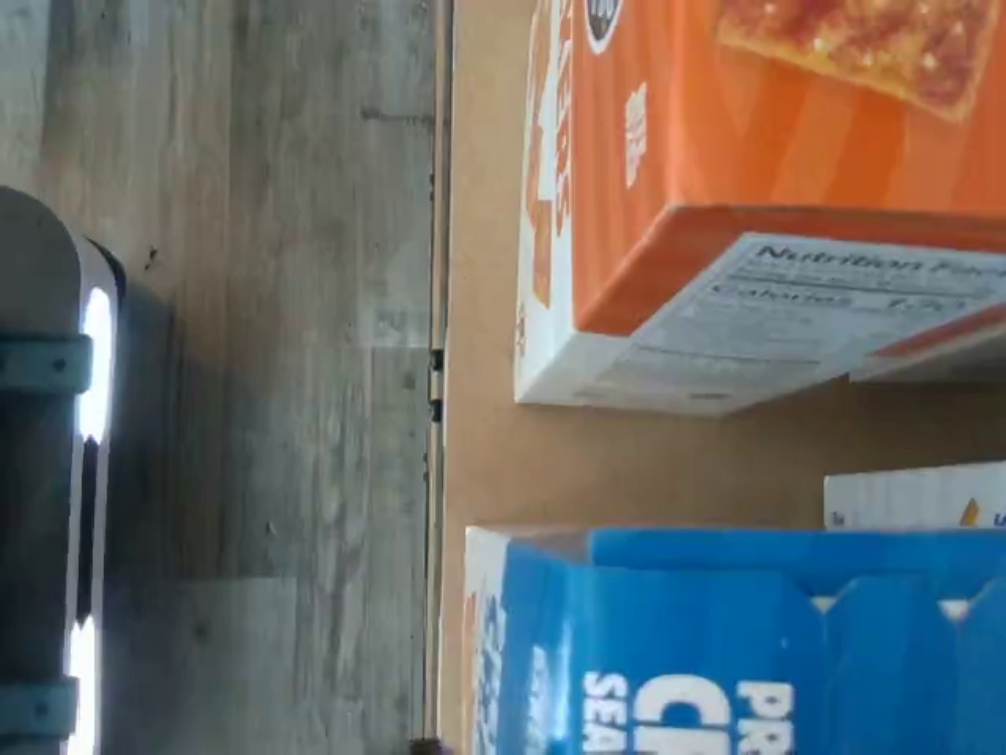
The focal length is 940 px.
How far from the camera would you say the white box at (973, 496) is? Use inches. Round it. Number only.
9
